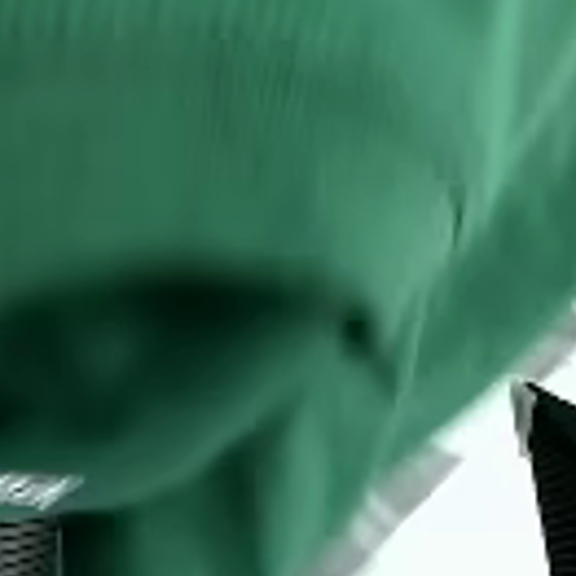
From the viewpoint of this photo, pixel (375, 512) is 35 centimetres away.
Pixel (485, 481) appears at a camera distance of 37 centimetres.
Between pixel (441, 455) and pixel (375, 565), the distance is 4 centimetres.
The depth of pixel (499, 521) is 39 centimetres.
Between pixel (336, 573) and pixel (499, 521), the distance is 8 centimetres.
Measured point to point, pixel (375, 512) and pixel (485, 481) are 4 centimetres apart.
